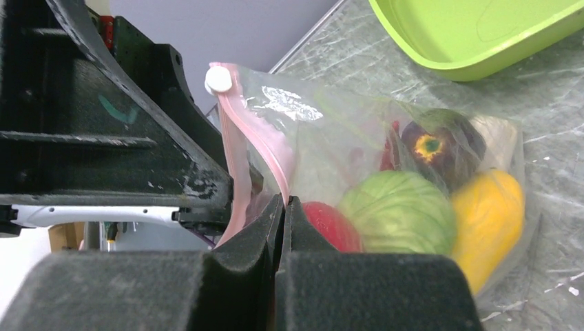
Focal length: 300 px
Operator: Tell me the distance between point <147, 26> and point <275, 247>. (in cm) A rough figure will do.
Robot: About 55 cm.
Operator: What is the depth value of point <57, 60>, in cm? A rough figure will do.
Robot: About 12 cm.
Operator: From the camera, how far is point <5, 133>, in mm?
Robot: About 103 mm.
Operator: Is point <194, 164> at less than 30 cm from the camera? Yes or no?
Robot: Yes.
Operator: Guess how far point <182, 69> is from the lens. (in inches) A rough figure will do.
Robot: About 8 in.
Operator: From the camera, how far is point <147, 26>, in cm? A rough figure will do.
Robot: About 51 cm.
